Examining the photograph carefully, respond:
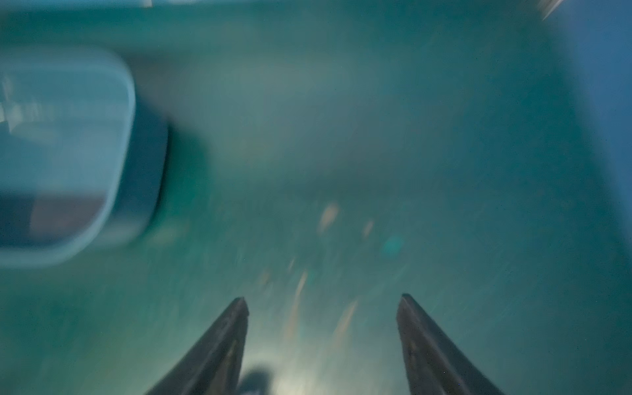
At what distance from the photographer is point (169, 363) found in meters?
0.208

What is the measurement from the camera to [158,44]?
0.951ft

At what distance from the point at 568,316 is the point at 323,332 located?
0.240 m

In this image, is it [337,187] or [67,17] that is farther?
[67,17]

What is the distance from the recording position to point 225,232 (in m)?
0.235

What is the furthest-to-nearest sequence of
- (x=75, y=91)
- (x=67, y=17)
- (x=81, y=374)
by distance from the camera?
(x=67, y=17) → (x=75, y=91) → (x=81, y=374)

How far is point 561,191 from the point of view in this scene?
0.243 m

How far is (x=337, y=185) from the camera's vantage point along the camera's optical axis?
0.246 m

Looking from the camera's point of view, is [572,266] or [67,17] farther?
[67,17]

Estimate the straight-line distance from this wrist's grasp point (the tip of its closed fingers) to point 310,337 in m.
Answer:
0.143

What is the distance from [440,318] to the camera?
0.216 metres

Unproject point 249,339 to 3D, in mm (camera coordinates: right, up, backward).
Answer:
(-63, -133, -213)

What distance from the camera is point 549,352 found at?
0.209 meters

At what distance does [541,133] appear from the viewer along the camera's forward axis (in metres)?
0.259

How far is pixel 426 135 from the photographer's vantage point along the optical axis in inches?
10.21

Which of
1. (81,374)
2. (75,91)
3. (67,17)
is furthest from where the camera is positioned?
(67,17)

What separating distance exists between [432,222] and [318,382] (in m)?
0.185

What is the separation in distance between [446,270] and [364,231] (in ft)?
0.292

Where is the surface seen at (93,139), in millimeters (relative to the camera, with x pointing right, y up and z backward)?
(-255, 55, -256)

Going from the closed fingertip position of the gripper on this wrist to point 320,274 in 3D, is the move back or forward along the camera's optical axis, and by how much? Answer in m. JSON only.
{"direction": "forward", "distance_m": 0.131}

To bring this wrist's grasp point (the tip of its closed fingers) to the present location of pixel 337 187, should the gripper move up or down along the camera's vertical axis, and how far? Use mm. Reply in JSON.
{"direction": "up", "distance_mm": 54}

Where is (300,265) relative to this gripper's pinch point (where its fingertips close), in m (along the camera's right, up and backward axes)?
(-0.019, -0.020, -0.133)

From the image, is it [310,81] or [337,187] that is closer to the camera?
[337,187]

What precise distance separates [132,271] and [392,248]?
269 mm

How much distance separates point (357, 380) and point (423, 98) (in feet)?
0.957

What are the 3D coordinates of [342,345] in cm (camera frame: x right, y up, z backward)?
(2.7, -13.8, -21.1)

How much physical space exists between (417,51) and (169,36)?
326 millimetres
